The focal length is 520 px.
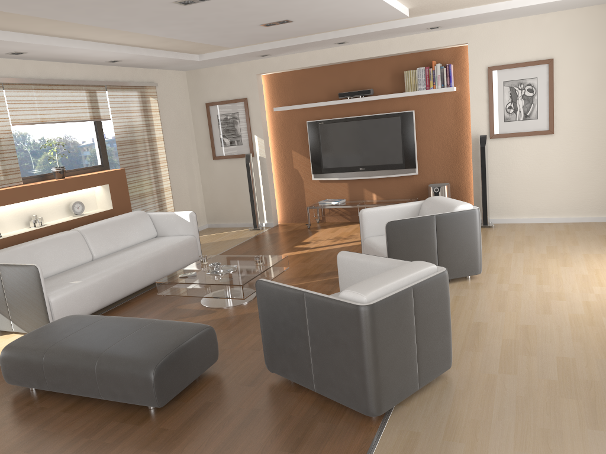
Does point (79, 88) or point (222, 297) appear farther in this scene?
point (79, 88)

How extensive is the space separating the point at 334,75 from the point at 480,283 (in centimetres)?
409

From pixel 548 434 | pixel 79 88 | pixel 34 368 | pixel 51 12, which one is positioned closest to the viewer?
pixel 548 434

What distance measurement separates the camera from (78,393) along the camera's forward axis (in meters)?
3.21

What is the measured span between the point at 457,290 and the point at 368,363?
2172 millimetres

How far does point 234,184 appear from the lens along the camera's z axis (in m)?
8.32

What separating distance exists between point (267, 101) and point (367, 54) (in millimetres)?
1763

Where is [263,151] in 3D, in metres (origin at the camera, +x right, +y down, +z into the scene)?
(-0.60, -1.16, 7.98)

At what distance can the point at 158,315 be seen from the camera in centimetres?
470

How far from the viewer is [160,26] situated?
4.63 metres

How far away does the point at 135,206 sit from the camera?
7.12 m

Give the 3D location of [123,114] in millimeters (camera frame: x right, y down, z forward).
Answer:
(-2368, -1479, 6919)

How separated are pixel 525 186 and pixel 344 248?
8.03ft

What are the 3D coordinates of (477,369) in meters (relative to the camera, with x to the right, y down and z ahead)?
(1.06, 0.86, 3.18)

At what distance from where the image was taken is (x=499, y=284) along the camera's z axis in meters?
4.60

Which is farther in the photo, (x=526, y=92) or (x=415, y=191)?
(x=415, y=191)

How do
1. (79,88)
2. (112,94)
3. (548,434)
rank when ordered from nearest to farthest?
1. (548,434)
2. (79,88)
3. (112,94)

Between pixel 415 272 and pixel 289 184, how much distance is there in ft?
17.9

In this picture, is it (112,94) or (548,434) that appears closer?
(548,434)

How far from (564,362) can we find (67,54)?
539 cm

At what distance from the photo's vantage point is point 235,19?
4.63 meters

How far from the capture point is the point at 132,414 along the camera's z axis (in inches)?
121

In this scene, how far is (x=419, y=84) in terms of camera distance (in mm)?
6964
